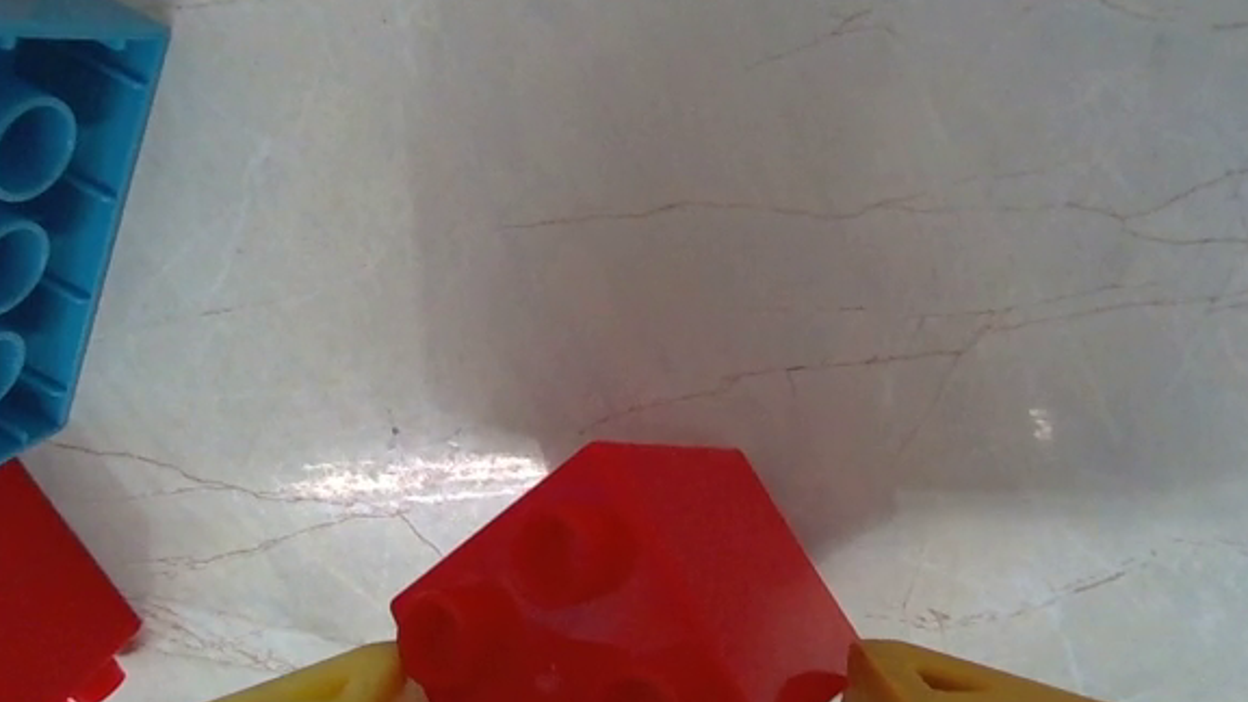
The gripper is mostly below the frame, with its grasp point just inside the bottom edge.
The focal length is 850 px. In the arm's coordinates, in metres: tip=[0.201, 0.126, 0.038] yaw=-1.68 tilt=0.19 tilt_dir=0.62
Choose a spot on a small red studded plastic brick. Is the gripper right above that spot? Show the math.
Small red studded plastic brick: at (631, 594)
Spot straight below the gripper: (634, 690)
Offset right in the image ≈ 0.001 m
Offset up in the image ≈ 0.017 m
Image right, in the arm's axes = (cos(yaw), sin(yaw)) = (cos(-1.68), sin(-1.68)) = (-0.109, -0.994)
Image up, in the arm's axes = (-sin(yaw), cos(yaw)) = (0.994, -0.109)
Move = offset right × image right + offset up × image up = 0.001 × (-0.109, -0.994) + 0.017 × (0.994, -0.109) = (0.017, -0.003) m
New position = tip + move = (0.201, 0.126) + (0.017, -0.003) = (0.218, 0.123) m
Distance to move = √(0.017² + (-0.003)²) = 0.017 m
Lined up (within 0.02 m)? 0.017 < 0.02, so yes
